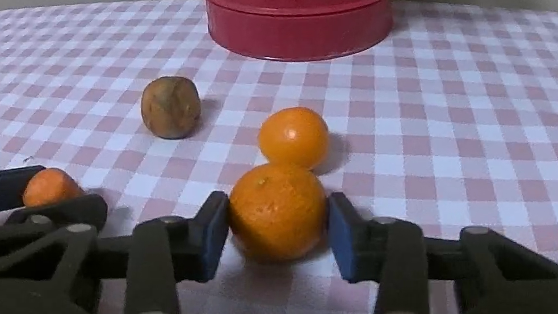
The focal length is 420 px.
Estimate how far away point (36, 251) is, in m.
0.07
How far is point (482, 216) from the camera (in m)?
0.17
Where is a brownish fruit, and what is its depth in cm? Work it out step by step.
Location: (170, 104)
Edge pixels: (170, 76), (170, 138)
Apparent span = 138 - 76 = 62 px
True span ≈ 3.4 cm
Distance = focal length · true span / apparent span = 420 · 3.4 / 62 = 23.0 cm
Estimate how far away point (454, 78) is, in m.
0.27
